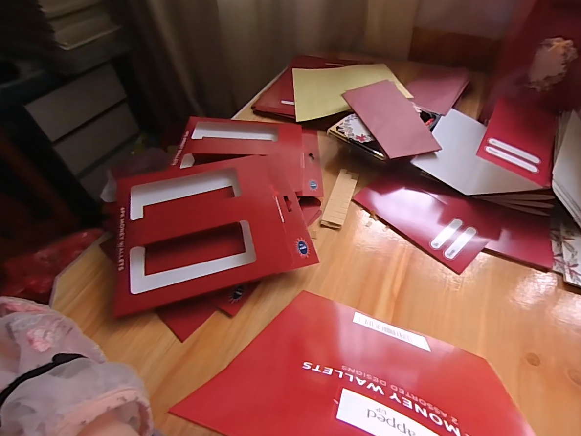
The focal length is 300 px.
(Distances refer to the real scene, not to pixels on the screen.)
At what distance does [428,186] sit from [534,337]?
22.6 cm

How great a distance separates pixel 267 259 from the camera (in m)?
0.348

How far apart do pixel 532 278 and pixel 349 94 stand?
38.6 cm

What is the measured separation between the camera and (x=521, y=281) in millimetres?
353

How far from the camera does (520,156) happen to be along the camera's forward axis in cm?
38.9

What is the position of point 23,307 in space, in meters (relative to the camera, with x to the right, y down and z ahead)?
(-0.176, 0.059, 0.198)

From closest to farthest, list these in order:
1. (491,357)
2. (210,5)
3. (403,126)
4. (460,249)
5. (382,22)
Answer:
(491,357) → (460,249) → (403,126) → (382,22) → (210,5)

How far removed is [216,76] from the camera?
1027 millimetres

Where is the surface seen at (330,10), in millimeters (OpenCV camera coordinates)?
(96, -497, 721)

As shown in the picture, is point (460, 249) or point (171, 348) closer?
point (171, 348)

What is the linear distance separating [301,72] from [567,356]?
25.57 inches

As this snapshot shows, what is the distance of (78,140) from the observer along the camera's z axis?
0.875 meters

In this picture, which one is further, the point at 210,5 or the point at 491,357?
the point at 210,5

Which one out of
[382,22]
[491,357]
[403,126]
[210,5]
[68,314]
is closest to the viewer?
[491,357]

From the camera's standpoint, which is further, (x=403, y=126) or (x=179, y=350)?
(x=403, y=126)

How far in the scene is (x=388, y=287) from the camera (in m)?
0.355

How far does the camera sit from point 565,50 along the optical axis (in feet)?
1.383

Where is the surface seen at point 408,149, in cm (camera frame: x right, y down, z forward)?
(17.5, -10.1, 44.5)

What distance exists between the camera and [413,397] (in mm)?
173

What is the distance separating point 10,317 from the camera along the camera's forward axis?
0.586ft

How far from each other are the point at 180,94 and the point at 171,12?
0.795ft

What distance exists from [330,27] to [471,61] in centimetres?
33.7

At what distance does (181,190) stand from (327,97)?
0.350 metres
